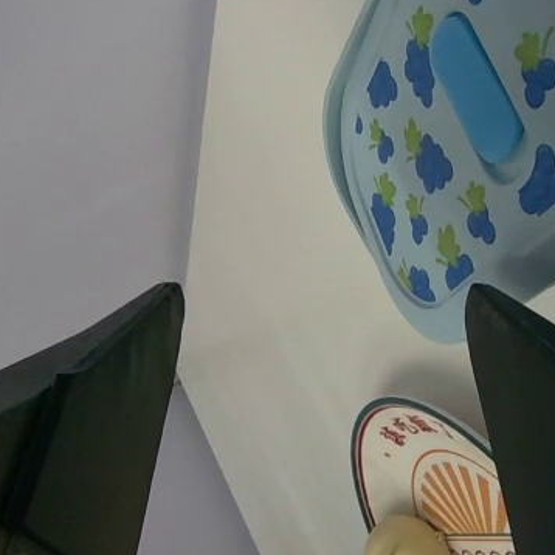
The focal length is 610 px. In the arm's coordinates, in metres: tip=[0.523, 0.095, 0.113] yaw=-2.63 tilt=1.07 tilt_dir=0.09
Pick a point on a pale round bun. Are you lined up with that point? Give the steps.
Pale round bun: pixel (408, 552)
Spot straight below the gripper: (468, 245)
Offset right in the picture ≈ -0.043 m
Offset up in the picture ≈ -0.224 m
Picture right, in the arm's axes = (cos(yaw), sin(yaw)) = (cos(-2.63), sin(-2.63)) = (-0.872, -0.490)
Picture up, in the arm's axes = (-sin(yaw), cos(yaw)) = (0.490, -0.872)
Move = offset right · picture right + offset up · picture up = -0.043 · (-0.872, -0.490) + (-0.224) · (0.490, -0.872) = (-0.072, 0.216) m
Goal = tip + move = (0.523, 0.095) + (-0.072, 0.216) = (0.451, 0.311) m
Length of the move = √((-0.072)² + 0.216²) = 0.228 m
Lined up (within 0.02 m)? 0.228 ≥ 0.02, so no
